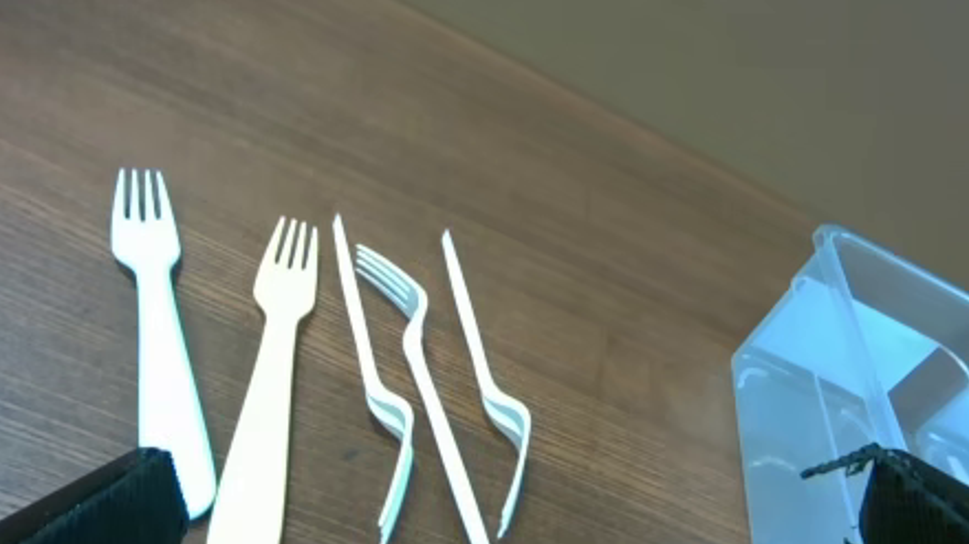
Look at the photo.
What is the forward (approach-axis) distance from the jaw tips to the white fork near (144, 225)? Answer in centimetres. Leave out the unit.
20.1
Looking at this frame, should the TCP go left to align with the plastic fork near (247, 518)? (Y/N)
Y
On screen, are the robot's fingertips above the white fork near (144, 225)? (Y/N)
N
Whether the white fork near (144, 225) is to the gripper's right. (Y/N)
N
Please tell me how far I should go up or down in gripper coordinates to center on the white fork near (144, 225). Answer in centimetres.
down: 5.9
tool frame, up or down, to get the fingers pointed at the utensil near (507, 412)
down
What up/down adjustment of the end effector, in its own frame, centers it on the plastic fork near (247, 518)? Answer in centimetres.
down: 11.5
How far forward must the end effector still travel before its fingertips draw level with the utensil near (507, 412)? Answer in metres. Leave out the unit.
0.175
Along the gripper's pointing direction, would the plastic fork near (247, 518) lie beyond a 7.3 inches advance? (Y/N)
N
